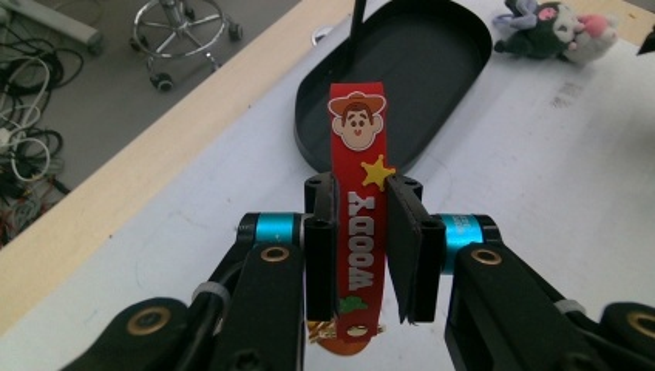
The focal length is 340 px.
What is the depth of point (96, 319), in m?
0.294
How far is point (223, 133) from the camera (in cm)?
37.8
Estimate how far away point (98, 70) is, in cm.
122.7
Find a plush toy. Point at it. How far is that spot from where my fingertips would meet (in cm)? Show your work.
Where the fingertips would meet: pixel (356, 207), depth ≈ 11.4 cm
Plush toy: pixel (597, 37), depth ≈ 39.4 cm
Forward = object depth − fingertip depth = 39.4 − 11.4 = 28.0 cm
Right of the fingertips ≈ 31.0 cm
Down from the fingertips ≈ -18.3 cm
Straight-line distance = √(forward² + right² + down²) = √(28.0² + 31.0² + (-18.3)²) = 45.6 cm
